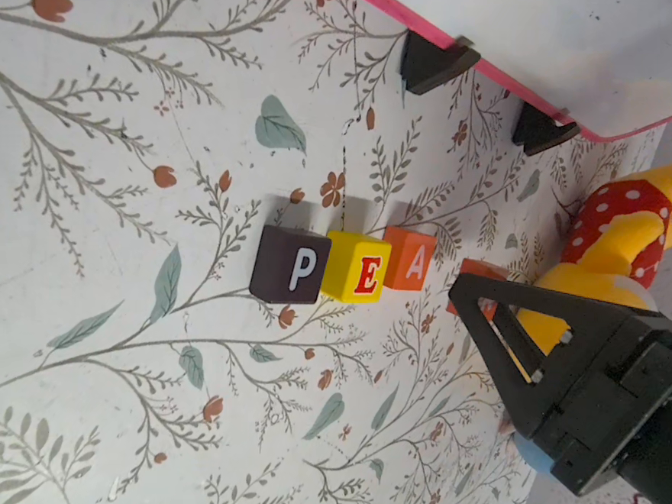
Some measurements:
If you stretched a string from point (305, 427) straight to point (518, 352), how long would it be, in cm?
It comes to 11.8 cm.
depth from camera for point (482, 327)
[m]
I'd estimate 0.283 m.
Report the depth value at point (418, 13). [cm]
I'd estimate 21.1 cm.
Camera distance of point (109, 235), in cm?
That's 16.3 cm.
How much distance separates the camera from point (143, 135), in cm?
That's 16.3 cm.
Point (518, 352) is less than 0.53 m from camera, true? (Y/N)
Y
